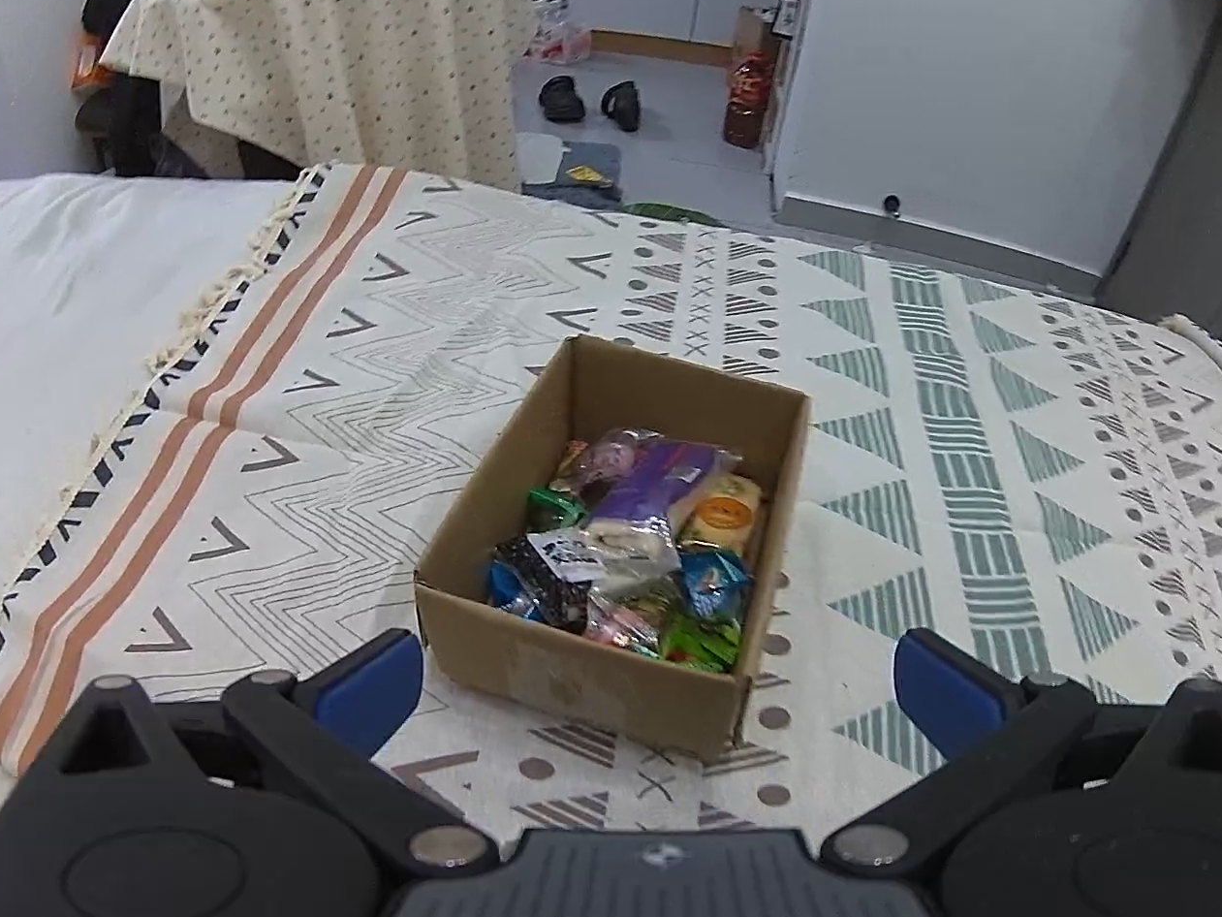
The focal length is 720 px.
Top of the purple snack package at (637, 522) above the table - 0.081 meters
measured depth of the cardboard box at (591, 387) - 0.455 meters
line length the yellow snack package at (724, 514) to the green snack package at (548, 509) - 0.103 meters
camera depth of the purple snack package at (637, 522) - 0.359 meters
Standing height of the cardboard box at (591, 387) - 0.095 meters
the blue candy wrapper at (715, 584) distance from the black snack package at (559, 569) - 0.080 meters
